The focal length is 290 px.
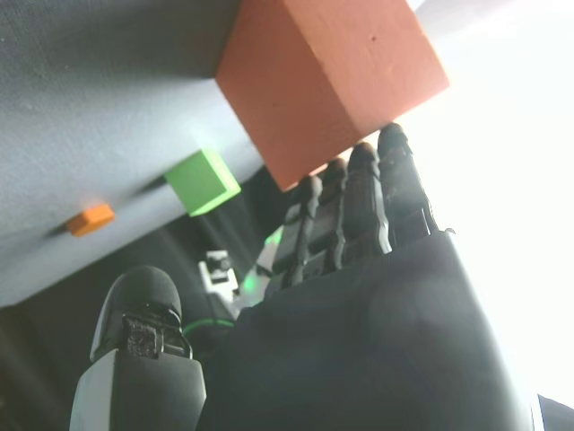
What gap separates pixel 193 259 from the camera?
899 millimetres

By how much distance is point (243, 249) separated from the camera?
38.24 inches

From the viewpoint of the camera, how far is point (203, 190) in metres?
0.393

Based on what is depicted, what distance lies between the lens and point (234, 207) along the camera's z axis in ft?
3.200

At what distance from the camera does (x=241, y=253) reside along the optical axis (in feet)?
3.169

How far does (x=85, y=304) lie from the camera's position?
2.494 ft

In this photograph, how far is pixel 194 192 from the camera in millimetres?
396

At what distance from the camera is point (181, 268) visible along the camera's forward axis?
2.885 ft
